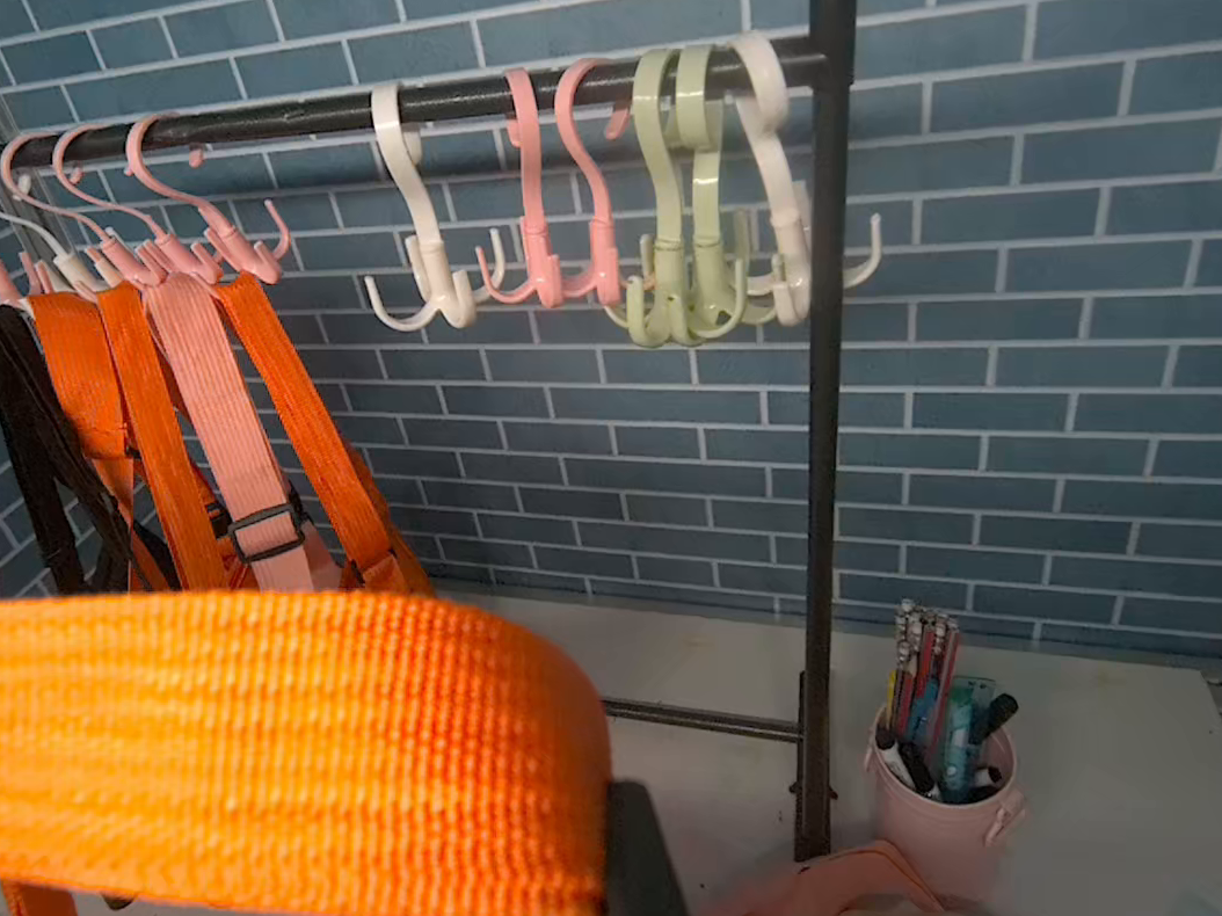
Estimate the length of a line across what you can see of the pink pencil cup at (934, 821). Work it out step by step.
True size ~ 10.2 cm
Opposite edges: (874, 828), (1025, 811)
Apparent size = sqrt((1025 - 874)**2 + (828 - 811)**2) = 152 px
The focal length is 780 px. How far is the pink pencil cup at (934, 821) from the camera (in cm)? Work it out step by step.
Depth = focal length * true size / apparent size = 780 * 10.2 / 152 = 52.3 cm
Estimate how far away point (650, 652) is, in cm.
82.2
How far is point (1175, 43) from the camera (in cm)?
51.2
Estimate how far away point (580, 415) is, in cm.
81.3
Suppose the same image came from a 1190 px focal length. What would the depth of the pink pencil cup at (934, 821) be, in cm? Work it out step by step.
Depth = focal length * true size / apparent size = 1190 * 10.2 / 152 = 79.9 cm
